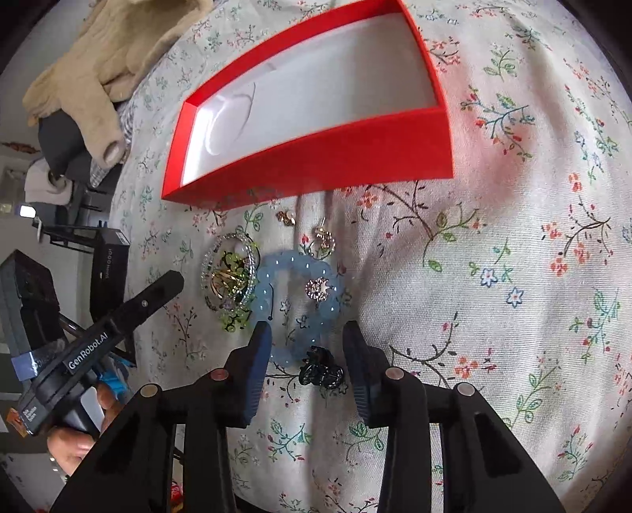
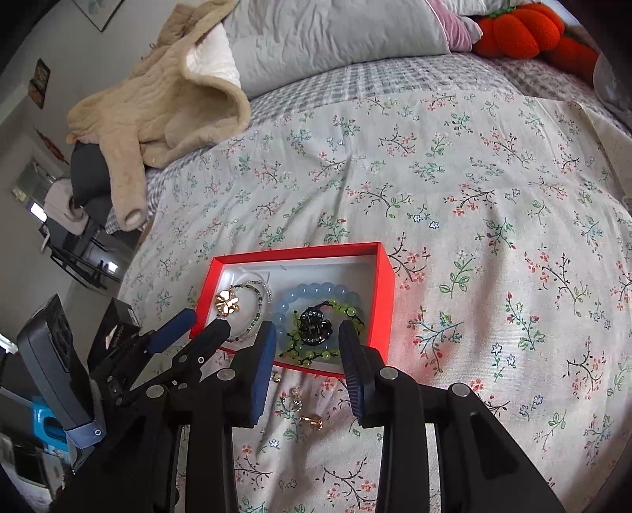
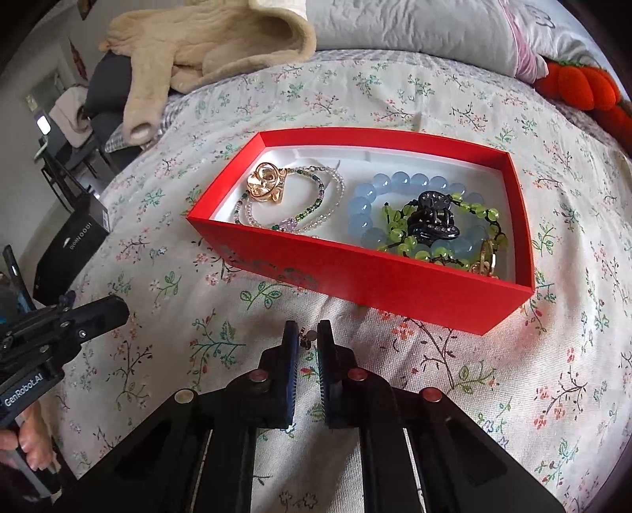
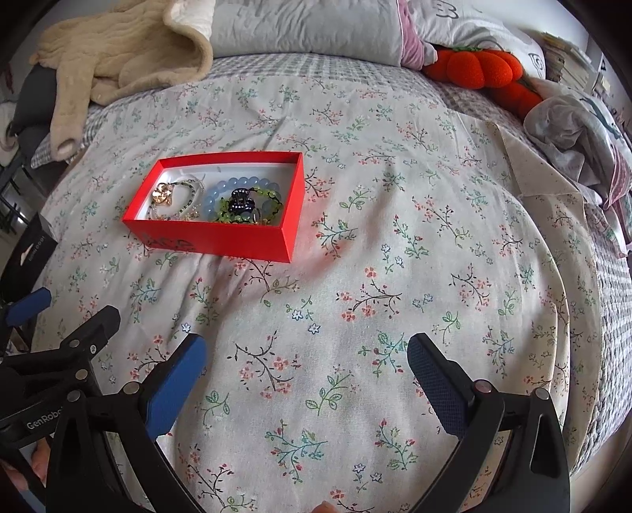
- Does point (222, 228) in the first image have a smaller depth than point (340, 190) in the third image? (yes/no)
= No
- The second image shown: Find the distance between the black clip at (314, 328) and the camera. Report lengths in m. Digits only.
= 0.162
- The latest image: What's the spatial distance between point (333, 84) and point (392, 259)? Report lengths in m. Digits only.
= 0.366
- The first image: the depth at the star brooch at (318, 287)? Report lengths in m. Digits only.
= 0.140
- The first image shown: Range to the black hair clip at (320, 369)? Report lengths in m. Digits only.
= 0.124
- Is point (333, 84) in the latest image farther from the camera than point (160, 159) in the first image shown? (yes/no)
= Yes
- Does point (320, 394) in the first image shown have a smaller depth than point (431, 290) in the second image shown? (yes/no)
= Yes
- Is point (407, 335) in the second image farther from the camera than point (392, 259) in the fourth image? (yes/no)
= No
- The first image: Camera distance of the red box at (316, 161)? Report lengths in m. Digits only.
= 0.099
